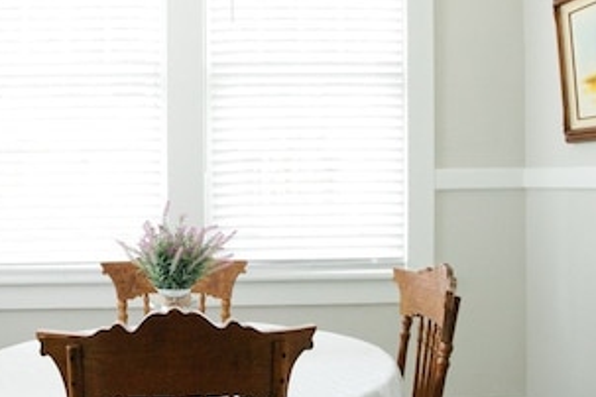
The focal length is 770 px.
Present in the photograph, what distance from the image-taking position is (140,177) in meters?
3.62

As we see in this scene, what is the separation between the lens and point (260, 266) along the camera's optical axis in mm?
3721

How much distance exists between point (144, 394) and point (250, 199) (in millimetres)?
2216

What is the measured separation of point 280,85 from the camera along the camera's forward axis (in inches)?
147

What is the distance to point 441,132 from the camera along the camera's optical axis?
3874 millimetres

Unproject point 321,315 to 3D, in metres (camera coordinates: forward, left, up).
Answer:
(3.74, -0.11, -0.56)

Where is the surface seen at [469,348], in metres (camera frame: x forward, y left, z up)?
(3.89, -0.82, -0.73)

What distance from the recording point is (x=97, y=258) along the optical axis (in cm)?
358

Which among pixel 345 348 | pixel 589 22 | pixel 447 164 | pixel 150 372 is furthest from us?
pixel 447 164

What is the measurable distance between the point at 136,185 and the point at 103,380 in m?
2.17

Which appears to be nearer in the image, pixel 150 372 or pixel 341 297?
pixel 150 372

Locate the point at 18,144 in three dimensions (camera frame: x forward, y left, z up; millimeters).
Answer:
(3518, 1315, 255)

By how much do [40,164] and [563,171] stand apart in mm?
2376

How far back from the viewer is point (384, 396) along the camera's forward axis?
6.68ft

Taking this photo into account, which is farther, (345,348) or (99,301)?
(99,301)

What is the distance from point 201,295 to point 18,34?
1.58 meters

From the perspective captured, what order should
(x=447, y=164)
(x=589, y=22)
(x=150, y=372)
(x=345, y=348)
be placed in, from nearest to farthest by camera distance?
(x=150, y=372), (x=345, y=348), (x=589, y=22), (x=447, y=164)

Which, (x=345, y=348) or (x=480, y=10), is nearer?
(x=345, y=348)

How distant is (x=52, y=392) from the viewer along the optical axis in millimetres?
1940

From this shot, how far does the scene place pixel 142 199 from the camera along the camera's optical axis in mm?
3617

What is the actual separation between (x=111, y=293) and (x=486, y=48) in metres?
2.17

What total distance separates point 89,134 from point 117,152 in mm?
154

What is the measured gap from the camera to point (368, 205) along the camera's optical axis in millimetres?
3813
